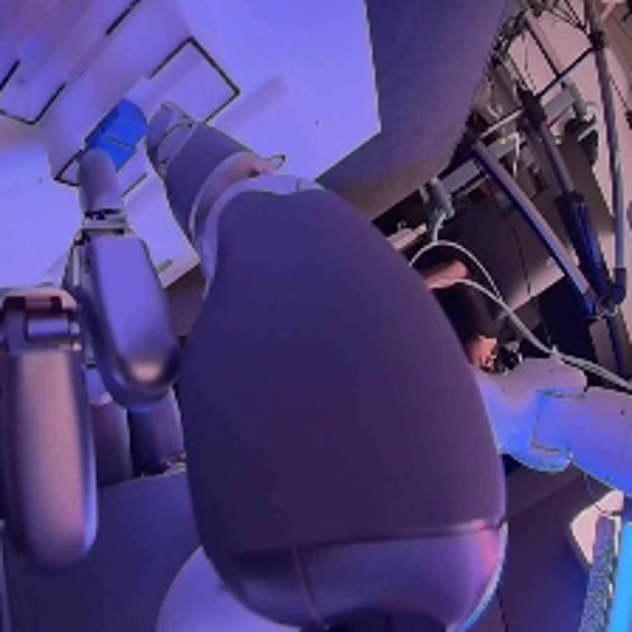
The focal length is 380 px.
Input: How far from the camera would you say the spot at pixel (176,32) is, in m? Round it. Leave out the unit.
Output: 0.09
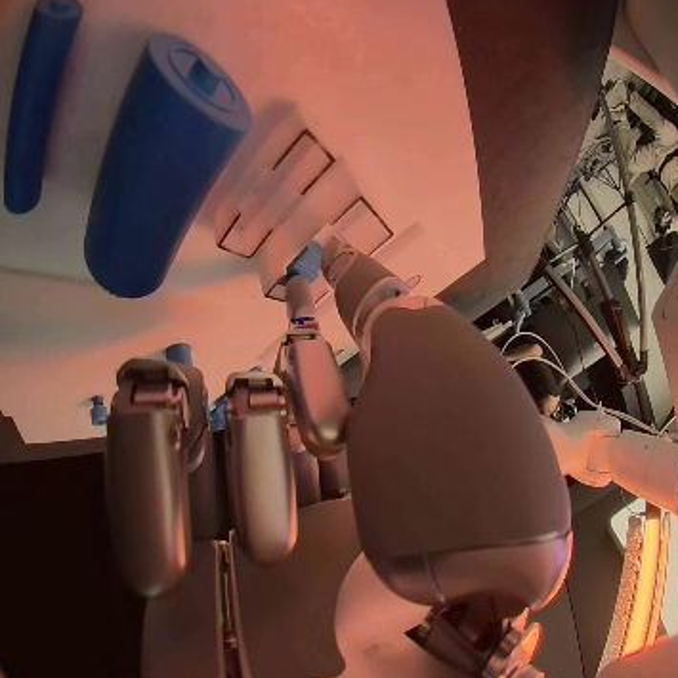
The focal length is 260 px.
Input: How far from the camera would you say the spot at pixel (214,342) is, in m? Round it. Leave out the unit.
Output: 0.19
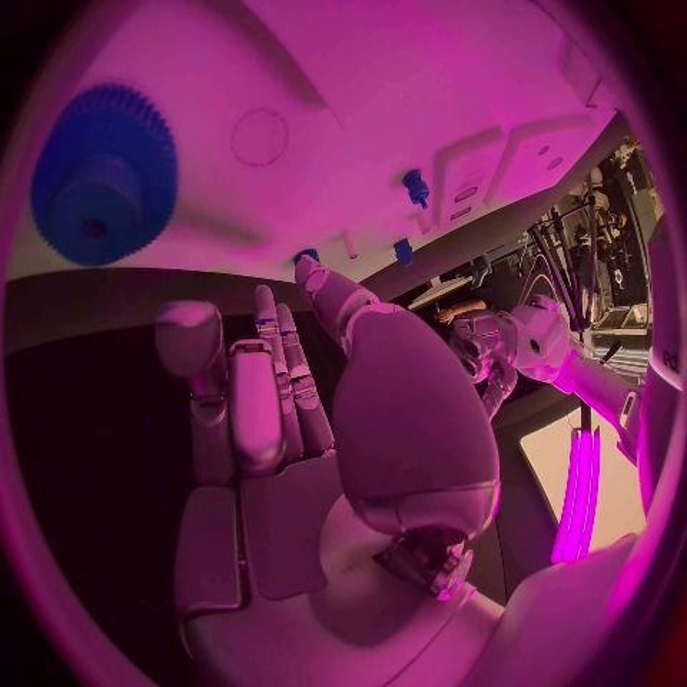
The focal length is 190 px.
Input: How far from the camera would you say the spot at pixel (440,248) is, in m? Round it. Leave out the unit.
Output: 0.29
